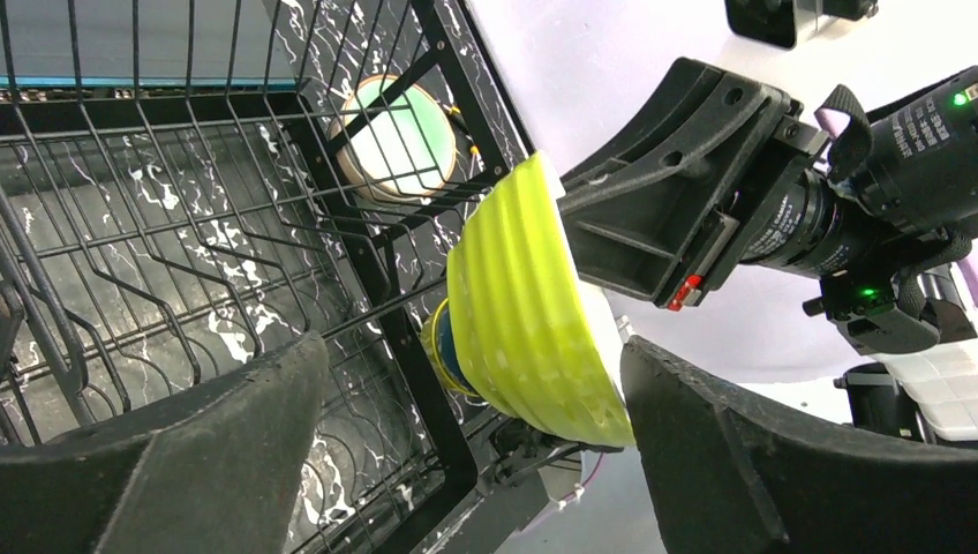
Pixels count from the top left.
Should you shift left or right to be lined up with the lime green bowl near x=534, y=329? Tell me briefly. The lime green bowl near x=534, y=329? right.
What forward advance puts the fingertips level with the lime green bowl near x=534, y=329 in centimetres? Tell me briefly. Approx. 1.0 centimeters.
